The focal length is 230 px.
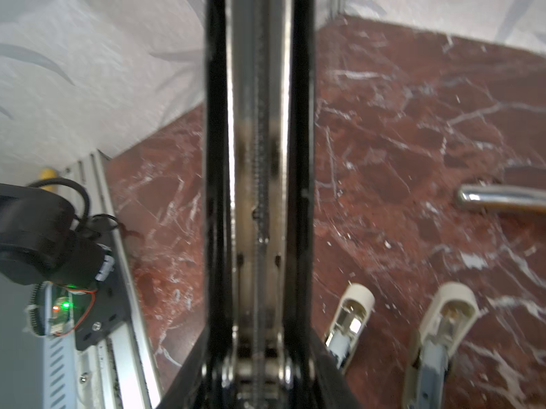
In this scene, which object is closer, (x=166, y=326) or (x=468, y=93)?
(x=166, y=326)

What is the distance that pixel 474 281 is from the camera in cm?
24.5

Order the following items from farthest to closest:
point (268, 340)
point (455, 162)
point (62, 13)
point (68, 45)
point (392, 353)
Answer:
point (68, 45), point (62, 13), point (455, 162), point (392, 353), point (268, 340)

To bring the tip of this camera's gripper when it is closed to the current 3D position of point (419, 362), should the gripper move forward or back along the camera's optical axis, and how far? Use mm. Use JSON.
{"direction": "forward", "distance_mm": 109}

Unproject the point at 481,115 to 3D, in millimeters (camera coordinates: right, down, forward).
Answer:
(298, -121, 357)

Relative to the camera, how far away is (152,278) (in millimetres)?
309

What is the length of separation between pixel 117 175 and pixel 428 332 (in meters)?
0.533

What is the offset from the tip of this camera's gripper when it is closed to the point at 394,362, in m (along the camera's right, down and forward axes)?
(0.119, 0.085, 0.127)

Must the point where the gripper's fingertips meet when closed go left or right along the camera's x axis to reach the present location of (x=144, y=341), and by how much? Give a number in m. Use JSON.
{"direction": "left", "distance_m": 0.148}

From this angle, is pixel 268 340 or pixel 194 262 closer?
pixel 268 340

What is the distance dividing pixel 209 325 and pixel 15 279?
1.054 feet

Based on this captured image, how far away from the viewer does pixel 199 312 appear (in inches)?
10.77

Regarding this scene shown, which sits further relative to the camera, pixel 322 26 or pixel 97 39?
pixel 322 26

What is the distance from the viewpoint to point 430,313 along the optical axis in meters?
0.198

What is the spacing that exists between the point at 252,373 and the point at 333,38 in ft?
2.204

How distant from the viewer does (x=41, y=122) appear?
1.425 feet

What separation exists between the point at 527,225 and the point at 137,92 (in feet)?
2.221

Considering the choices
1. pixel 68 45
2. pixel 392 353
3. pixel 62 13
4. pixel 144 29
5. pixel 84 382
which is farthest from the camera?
pixel 144 29

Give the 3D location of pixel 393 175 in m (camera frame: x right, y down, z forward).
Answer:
(0.163, -0.037, 0.329)

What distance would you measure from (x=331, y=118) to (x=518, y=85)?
0.266 metres

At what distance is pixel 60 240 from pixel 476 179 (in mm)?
494

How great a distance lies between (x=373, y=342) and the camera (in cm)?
23.1

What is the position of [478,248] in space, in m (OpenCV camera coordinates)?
(0.215, 0.044, 0.261)

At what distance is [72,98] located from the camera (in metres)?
0.442

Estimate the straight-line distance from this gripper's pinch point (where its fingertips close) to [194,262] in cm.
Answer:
24.0

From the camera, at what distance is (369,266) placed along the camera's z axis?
27.0 cm

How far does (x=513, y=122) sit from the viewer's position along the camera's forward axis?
339 millimetres
